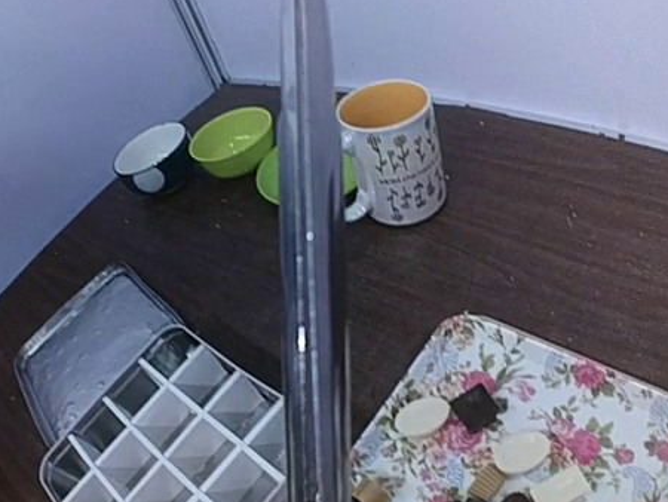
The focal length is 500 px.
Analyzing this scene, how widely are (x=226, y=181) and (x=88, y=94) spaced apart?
31.5cm

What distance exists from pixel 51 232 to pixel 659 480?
0.84 m

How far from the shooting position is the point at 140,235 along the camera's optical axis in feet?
2.00

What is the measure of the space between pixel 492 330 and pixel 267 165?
349mm

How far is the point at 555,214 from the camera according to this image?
45.6 cm

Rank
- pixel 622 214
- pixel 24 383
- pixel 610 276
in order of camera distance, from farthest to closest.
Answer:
1. pixel 24 383
2. pixel 622 214
3. pixel 610 276

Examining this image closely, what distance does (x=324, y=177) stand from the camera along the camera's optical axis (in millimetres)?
75

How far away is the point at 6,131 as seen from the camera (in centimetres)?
62.3

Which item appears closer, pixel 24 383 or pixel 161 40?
pixel 24 383

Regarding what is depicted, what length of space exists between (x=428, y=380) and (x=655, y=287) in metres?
0.21

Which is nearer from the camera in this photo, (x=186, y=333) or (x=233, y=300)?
(x=186, y=333)

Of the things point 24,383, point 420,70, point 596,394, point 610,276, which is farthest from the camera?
point 420,70

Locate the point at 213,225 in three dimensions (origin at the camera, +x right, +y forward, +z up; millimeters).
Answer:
(-142, 583, 31)

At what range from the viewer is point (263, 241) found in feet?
1.76

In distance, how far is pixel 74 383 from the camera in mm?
455

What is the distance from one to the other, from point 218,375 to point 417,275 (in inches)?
7.67

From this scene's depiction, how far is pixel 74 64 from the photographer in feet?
2.24

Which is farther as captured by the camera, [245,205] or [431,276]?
[245,205]

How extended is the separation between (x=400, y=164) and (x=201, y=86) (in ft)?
1.98

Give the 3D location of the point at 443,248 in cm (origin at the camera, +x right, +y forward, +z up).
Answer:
(10.2, 46.3, 0.2)

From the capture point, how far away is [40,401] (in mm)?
456

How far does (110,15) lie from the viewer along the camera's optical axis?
27.81 inches

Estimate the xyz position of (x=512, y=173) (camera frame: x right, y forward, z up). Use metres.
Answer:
(0.190, 0.511, 0.084)
